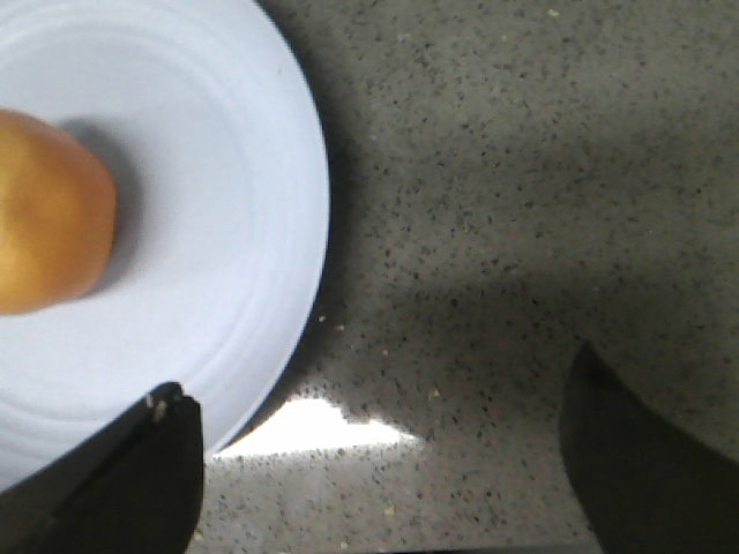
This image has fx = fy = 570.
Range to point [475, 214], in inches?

Around 9.1 in

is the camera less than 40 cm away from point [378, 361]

Yes

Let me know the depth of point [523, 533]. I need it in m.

Around 0.216 m

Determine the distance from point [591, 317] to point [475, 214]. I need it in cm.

Around 6.0 cm

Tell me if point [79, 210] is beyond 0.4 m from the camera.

No

